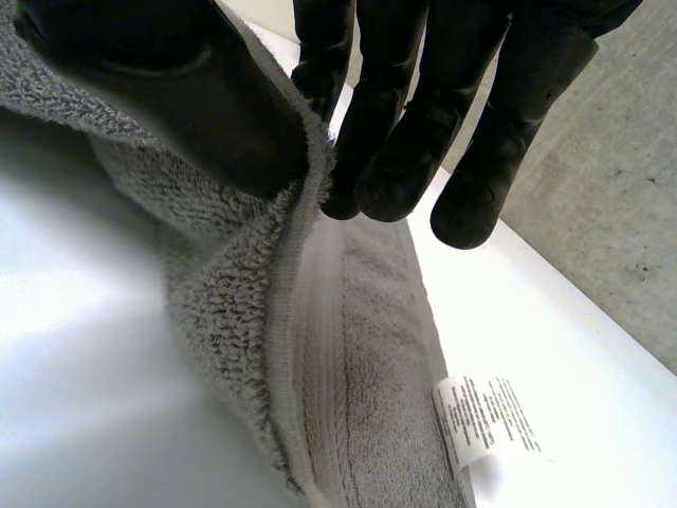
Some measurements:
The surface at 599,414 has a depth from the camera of 33.7 cm.
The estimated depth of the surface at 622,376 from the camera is 42.9 cm.
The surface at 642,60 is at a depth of 54.3 cm.
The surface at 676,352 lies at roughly 53.4 cm from the camera.
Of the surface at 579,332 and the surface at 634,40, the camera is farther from the surface at 634,40.
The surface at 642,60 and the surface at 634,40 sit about 3.0 cm from each other.
